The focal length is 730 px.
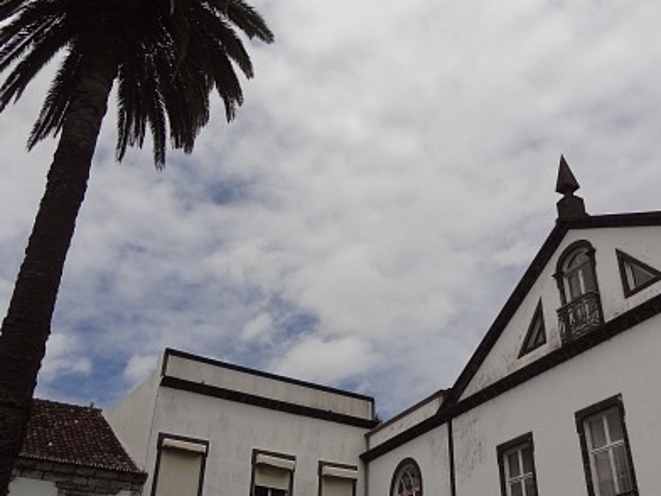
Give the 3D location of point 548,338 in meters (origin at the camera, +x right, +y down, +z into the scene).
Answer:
(4.91, 2.03, 15.98)

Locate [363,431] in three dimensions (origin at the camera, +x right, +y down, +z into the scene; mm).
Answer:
(1051, 5710, 22712)

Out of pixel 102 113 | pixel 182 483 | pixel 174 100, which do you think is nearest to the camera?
pixel 102 113

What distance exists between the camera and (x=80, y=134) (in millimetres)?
11945

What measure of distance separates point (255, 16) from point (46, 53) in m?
3.94

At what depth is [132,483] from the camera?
18240mm

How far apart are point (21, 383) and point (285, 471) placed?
12.1 metres

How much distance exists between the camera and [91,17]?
1266 centimetres

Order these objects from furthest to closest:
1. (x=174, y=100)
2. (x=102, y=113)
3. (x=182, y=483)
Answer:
(x=182, y=483) → (x=174, y=100) → (x=102, y=113)

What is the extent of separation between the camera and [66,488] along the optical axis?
1758 cm

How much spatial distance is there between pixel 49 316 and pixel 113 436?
10.9 metres

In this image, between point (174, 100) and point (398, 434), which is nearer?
point (174, 100)

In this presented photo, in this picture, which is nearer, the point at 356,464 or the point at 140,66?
the point at 140,66

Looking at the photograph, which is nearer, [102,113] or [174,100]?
[102,113]

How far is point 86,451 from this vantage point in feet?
61.5

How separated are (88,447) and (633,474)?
43.2 ft

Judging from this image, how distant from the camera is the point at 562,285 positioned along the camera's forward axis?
1595cm

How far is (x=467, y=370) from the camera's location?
18519mm

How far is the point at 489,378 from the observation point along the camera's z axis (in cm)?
1767

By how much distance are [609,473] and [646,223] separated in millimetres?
4889

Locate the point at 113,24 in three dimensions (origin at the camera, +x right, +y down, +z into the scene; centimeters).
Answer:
(-365, -379, 1259)

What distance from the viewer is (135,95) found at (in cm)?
1452

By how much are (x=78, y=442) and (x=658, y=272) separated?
574 inches
